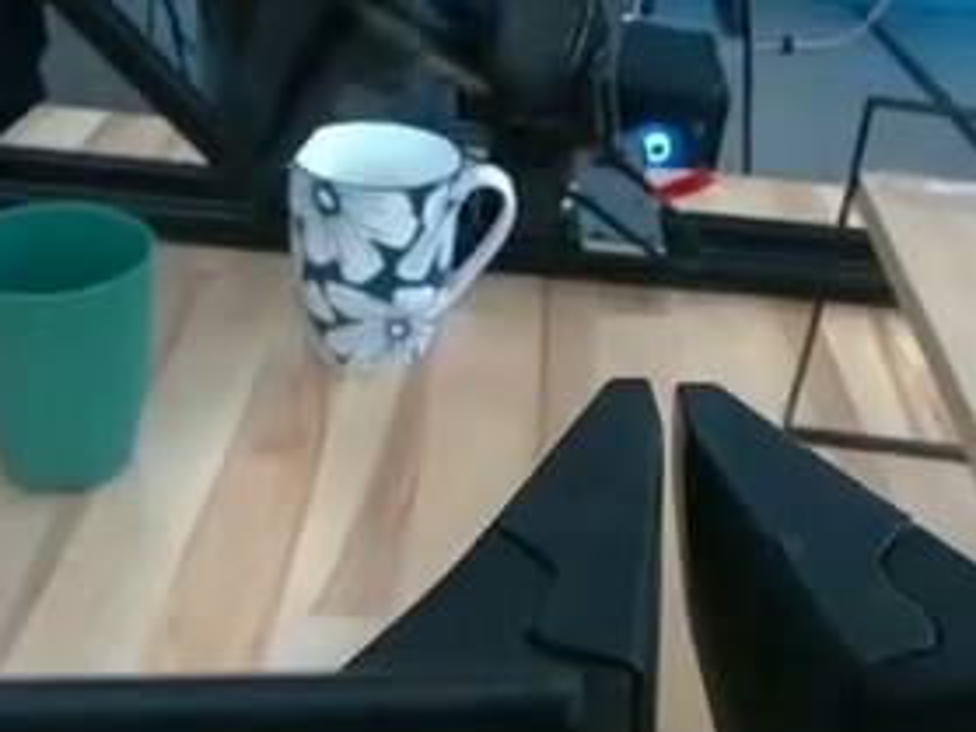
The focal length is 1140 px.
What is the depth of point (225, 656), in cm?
40.3
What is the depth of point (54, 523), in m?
0.45
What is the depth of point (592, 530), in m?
0.07
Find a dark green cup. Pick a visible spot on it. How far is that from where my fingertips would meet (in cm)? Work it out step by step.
Where the fingertips would meet: pixel (693, 424), depth ≈ 10.9 cm
Dark green cup: pixel (47, 366), depth ≈ 42.9 cm
Forward = object depth - fingertip depth = 42.9 - 10.9 = 32.0 cm
Right of the fingertips ≈ -21.3 cm
Down from the fingertips ≈ 3.3 cm
Straight-line distance = √(forward² + right² + down²) = √(32.0² + (-21.3)² + 3.3²) = 38.6 cm
